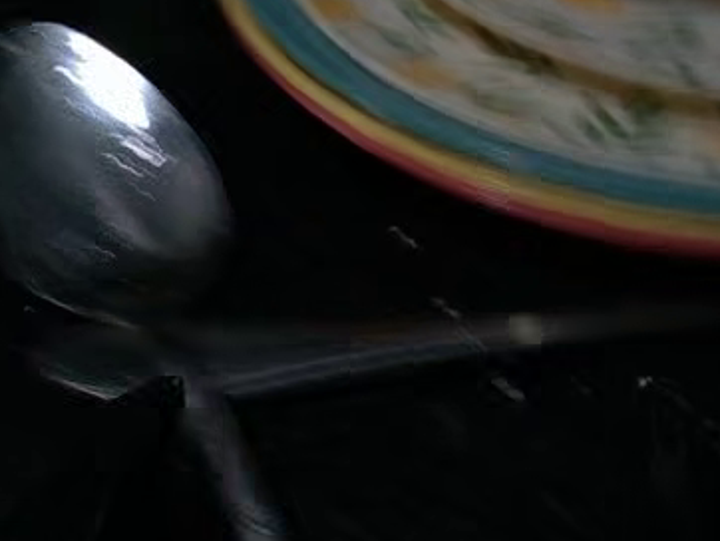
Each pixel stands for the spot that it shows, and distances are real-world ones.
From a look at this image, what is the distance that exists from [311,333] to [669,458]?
2.46 inches

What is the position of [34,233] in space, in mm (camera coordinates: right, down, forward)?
(-55, -6, 134)

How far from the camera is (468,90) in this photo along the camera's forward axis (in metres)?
0.149

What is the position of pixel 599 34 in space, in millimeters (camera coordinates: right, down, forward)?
(49, -48, 163)

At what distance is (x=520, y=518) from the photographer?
10.9 centimetres

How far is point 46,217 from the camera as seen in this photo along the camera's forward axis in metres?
0.133

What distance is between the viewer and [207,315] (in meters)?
0.142

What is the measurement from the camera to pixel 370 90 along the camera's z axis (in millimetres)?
148

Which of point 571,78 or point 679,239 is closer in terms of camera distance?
point 679,239

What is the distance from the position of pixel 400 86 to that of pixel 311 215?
30mm

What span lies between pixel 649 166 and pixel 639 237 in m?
0.016

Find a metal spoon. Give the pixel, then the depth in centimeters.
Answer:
[90, 176], 13.4 centimeters

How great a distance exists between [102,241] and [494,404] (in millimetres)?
71

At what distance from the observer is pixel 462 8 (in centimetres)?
16.9

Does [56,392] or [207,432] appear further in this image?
[56,392]

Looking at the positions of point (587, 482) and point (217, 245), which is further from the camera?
point (217, 245)

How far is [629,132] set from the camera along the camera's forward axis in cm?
14.1

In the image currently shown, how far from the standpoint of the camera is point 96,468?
0.271ft
